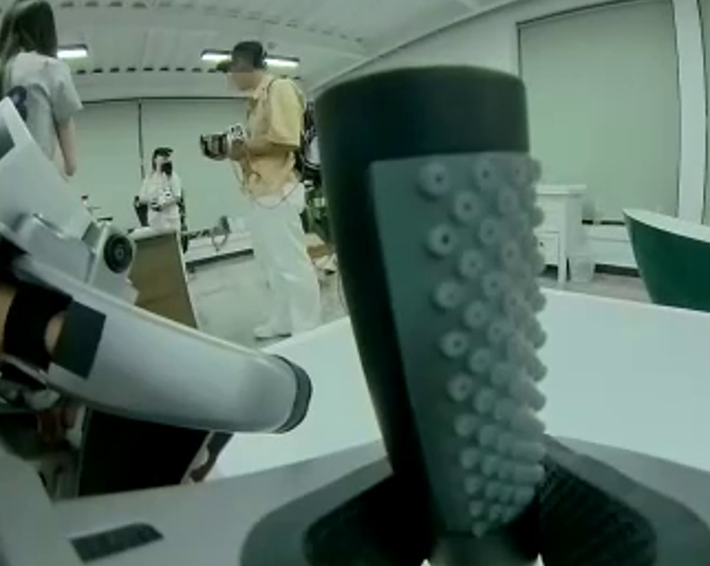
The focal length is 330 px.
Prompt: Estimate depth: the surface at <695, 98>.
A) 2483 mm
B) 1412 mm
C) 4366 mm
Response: B

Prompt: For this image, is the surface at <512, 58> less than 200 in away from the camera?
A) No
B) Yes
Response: B

